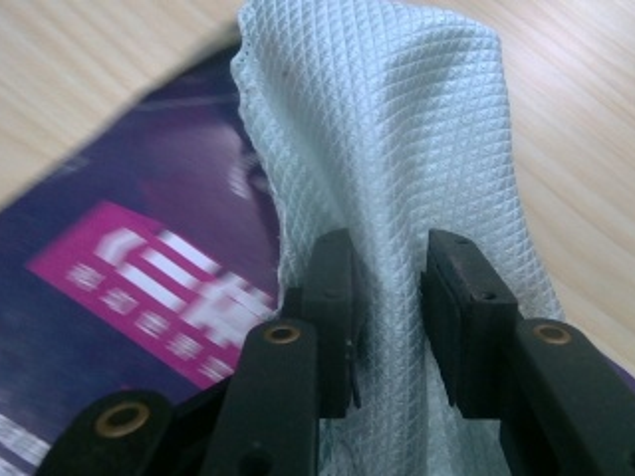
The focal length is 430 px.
* **the surface at (249, 276) → the surface at (429, 233) length:** 1.8 in
* **depth order the surface at (429, 233) vs the surface at (249, 276) - farther:** the surface at (249, 276)
* **lens-to-surface at (562, 147) distance:** 5.7 in
* **which nearer the surface at (155, 244) or the surface at (485, 240):** the surface at (485, 240)
* **the surface at (298, 443) camera depth:** 1.8 in
* **spatial distance the surface at (298, 443) to the surface at (155, 244):** 3.3 in
* **the surface at (431, 159) camera range:** 3.5 in
